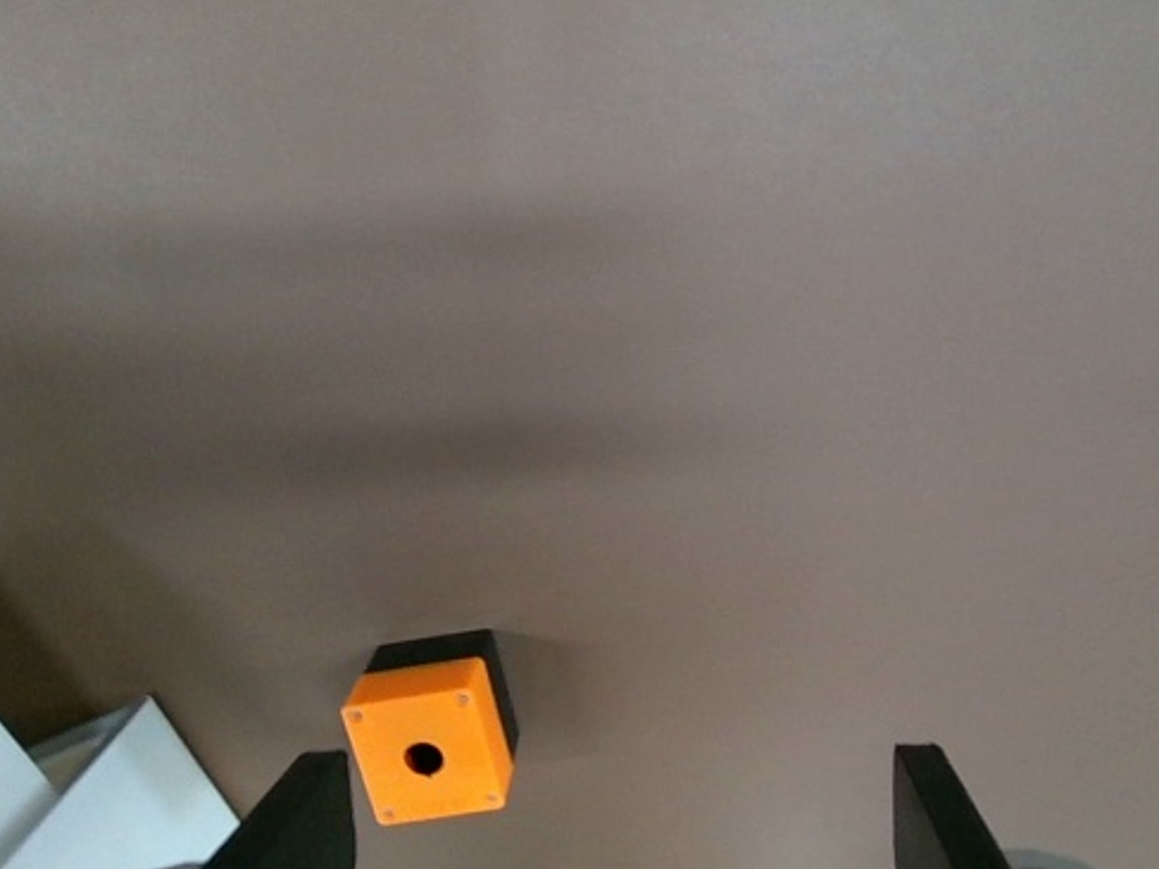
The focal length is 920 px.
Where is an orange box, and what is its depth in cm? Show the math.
Pixel: (429, 736)
Edge pixels: (416, 644), (442, 818)
Size in the image = √((442 - 416)² + (818 - 644)²) = 176 px
Actual size ≈ 9.8 cm
Distance = focal length · actual size / size in the image = 920 · 9.8 / 176 = 51.2 cm
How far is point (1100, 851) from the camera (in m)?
0.61
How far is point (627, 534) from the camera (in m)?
0.53
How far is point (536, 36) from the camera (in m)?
0.45
